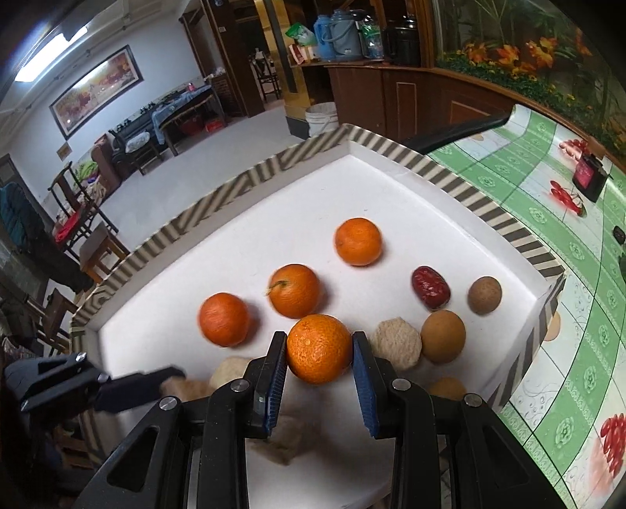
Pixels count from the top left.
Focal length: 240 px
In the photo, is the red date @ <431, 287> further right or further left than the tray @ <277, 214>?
Right.
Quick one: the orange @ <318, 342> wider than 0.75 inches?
Yep.
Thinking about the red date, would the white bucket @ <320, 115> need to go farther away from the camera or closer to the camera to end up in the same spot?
Closer.
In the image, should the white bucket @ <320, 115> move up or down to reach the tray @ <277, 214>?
Down.
